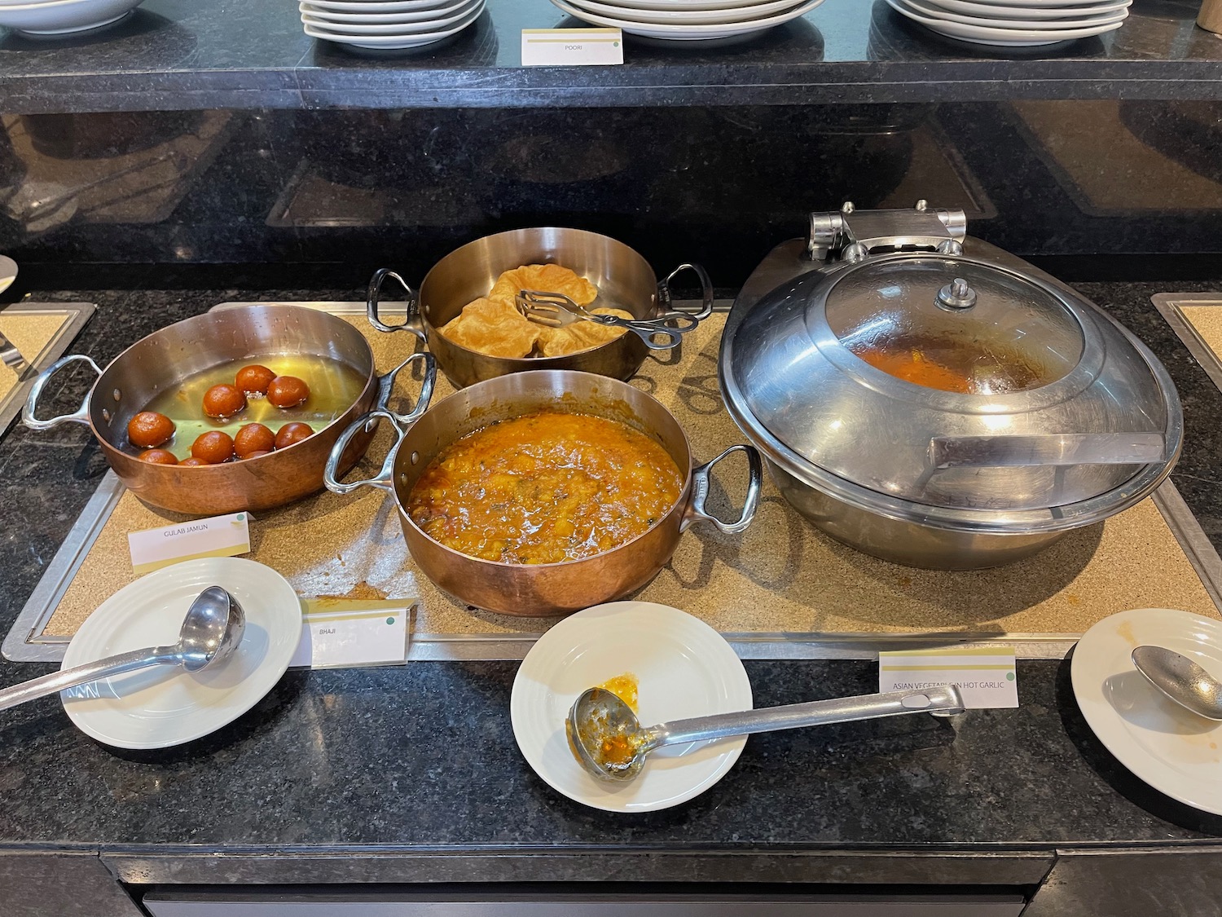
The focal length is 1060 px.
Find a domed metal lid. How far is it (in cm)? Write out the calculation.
Location: (948, 384)
Endpoints: (721, 354), (1180, 417)
Size in pixels = √((1180 − 721)² + (417 − 354)²) = 463 px
Actual size ≈ 36.0 cm
Distance from the camera = focal length × actual size ÷ size in pixels = 1060 × 36.0 ÷ 463 = 82.4 cm
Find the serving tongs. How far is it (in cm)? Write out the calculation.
Location: (642, 328)
Endpoints: (517, 308), (705, 318)
Size in pixels = √((705 − 517)² + (318 − 308)²) = 188 px
Actual size ≈ 19.5 cm
Distance from the camera = focal length × actual size ÷ size in pixels = 1060 × 19.5 ÷ 188 = 109.9 cm
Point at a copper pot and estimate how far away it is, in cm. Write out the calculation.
Location: (544, 576)
Endpoints: (324, 477), (753, 506)
Size in pixels = √((753 − 324)² + (506 − 477)²) = 430 px
Actual size ≈ 35.0 cm
Distance from the camera = focal length × actual size ÷ size in pixels = 1060 × 35.0 ÷ 430 = 86.3 cm
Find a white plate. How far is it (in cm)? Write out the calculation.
Location: (664, 694)
Endpoints: (510, 702), (749, 697)
Size in pixels = √((749 − 510)² + (702 − 697)²) = 239 px
Actual size ≈ 18.1 cm
Distance from the camera = focal length × actual size ÷ size in pixels = 1060 × 18.1 ÷ 239 = 80.3 cm
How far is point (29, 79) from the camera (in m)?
0.875
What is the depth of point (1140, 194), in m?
1.202
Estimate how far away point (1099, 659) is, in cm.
80.8
